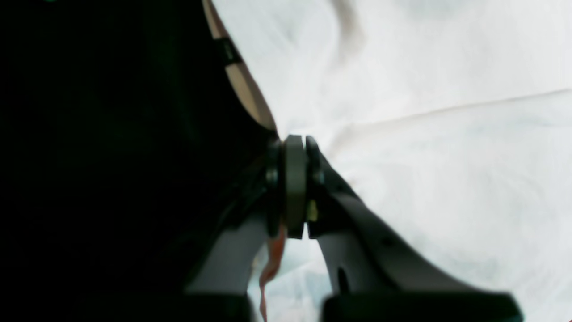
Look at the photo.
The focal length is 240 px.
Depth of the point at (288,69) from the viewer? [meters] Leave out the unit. 0.141
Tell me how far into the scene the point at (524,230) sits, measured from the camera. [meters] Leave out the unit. 0.149
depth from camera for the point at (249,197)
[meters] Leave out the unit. 0.081
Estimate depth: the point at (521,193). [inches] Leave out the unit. 5.8
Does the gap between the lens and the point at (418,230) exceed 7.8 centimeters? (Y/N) Y
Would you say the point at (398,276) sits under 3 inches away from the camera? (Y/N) Y
